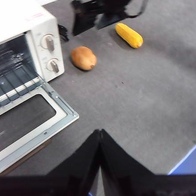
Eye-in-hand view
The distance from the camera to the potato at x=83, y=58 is 59.4 cm.
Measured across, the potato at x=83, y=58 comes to 8.5 cm.
